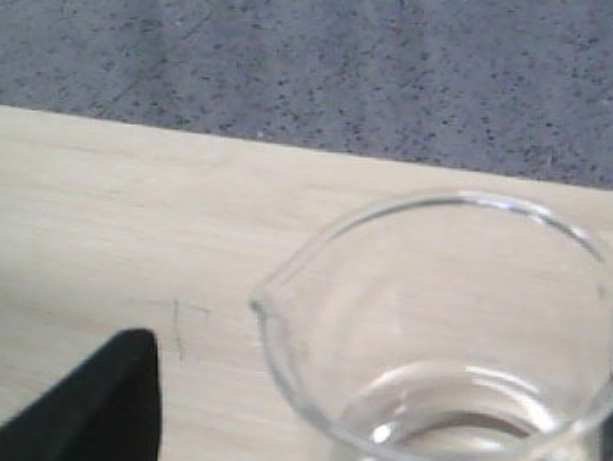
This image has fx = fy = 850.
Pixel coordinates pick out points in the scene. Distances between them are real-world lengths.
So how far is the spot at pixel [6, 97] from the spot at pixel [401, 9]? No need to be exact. Somewhere around 16 cm.
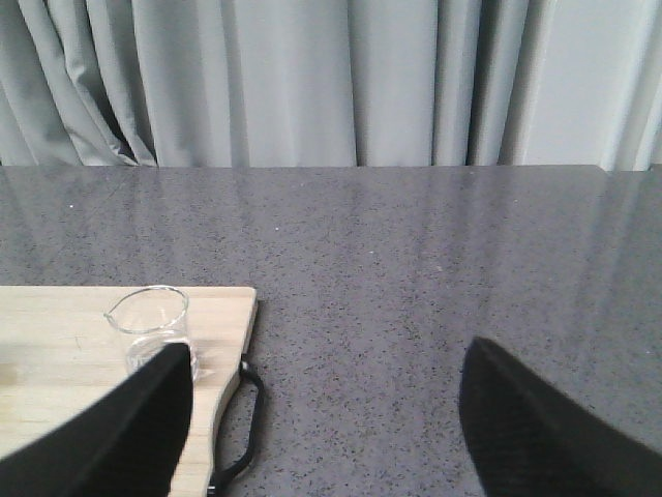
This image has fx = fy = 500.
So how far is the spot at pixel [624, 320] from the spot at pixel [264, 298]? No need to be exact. Somewhere around 31 cm.
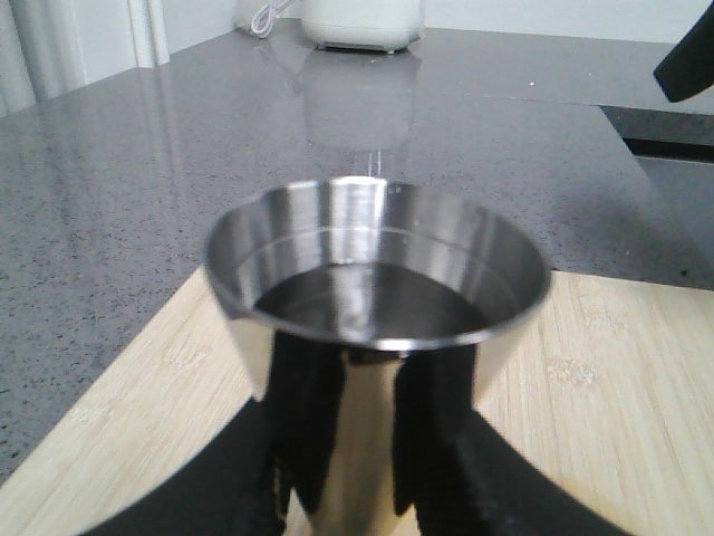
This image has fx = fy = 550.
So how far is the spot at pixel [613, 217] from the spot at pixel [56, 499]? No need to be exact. Somewhere around 38 cm.
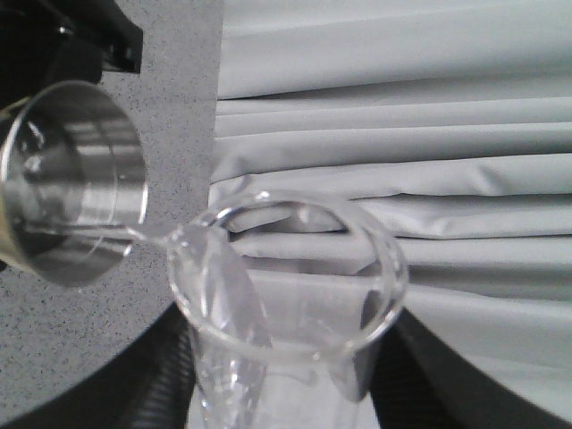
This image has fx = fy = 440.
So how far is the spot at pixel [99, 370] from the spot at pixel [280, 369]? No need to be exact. Somewhere around 4 cm.
